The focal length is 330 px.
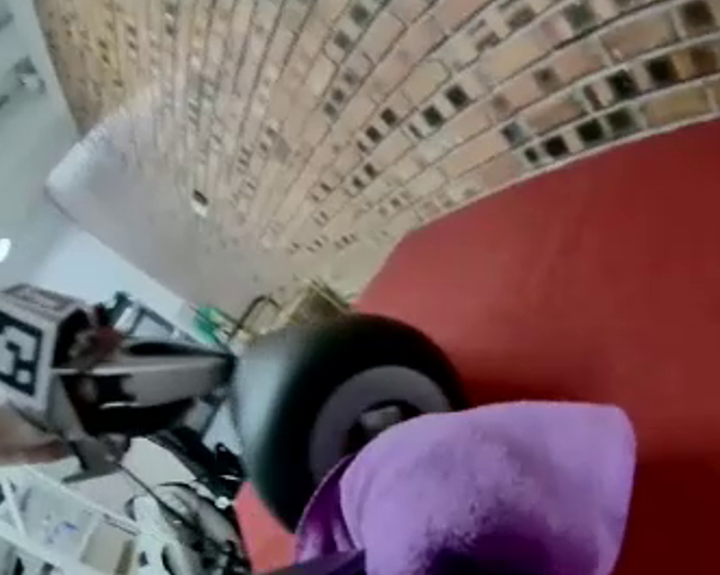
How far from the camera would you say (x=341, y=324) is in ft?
0.530

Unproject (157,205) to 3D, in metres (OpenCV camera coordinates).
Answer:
(-1.442, -0.650, 2.286)

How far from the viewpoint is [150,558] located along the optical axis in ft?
1.721

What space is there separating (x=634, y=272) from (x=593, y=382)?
0.092m

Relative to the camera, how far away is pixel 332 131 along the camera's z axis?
2.998 ft

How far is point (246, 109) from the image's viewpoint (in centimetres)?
102.1

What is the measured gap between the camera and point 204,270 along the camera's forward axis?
319.6cm

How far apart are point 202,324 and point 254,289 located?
290.5 cm

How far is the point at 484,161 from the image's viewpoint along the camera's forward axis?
717 mm

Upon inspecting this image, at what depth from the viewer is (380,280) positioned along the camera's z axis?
0.607 metres

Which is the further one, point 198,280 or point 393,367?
point 198,280

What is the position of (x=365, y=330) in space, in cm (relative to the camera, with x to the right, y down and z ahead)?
(0.2, 2.1, 15.8)

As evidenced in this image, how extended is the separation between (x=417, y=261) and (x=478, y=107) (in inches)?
14.48

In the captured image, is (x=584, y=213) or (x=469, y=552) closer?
(x=469, y=552)

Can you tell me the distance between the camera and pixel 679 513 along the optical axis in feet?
0.246

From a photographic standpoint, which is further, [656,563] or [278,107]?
[278,107]

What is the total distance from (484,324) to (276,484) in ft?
0.730
